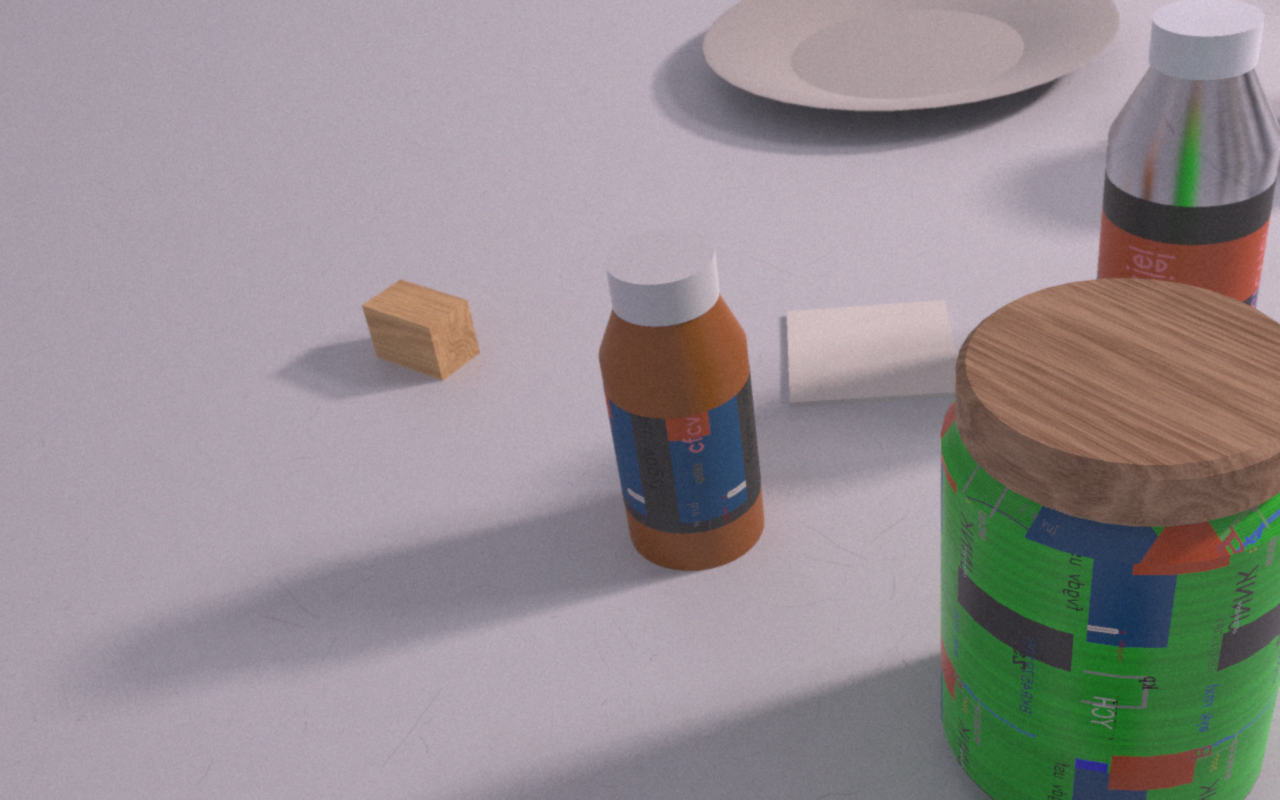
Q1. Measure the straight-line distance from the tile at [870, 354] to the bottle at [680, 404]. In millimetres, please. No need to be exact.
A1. Looks like 134 mm.

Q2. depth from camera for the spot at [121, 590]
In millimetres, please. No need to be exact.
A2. Approximately 429 mm.

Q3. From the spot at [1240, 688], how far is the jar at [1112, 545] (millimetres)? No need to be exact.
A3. Somewhere around 52 mm.

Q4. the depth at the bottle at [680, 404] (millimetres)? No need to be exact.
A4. Looks like 366 mm.

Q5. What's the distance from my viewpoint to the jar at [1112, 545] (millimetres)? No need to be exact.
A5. 255 mm or so.

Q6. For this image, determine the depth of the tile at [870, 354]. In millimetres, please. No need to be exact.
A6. Looks like 478 mm.

